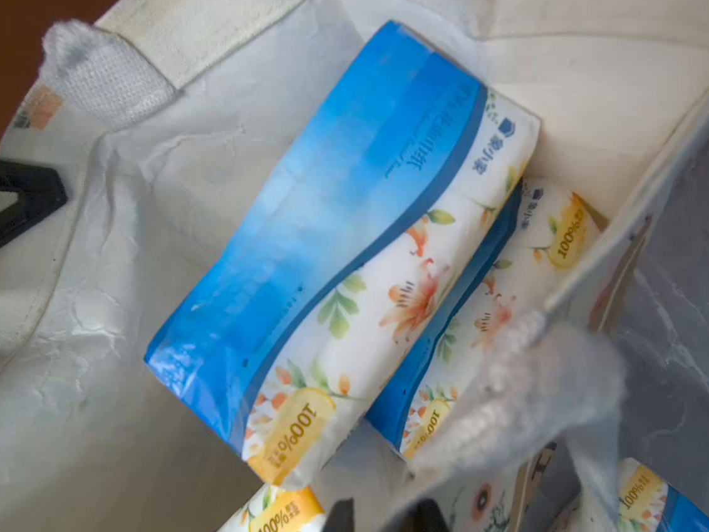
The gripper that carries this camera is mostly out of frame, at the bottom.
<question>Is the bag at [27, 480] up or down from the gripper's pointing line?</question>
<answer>For pointing at the bag at [27, 480], the required vertical shift in the gripper's frame is down.</answer>
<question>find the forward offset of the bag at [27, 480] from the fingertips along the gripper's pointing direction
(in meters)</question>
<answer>Roughly 0.065 m ahead of the tips.</answer>
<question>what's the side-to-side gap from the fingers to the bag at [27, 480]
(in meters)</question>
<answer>For the bag at [27, 480]: 0.158 m to the left.</answer>
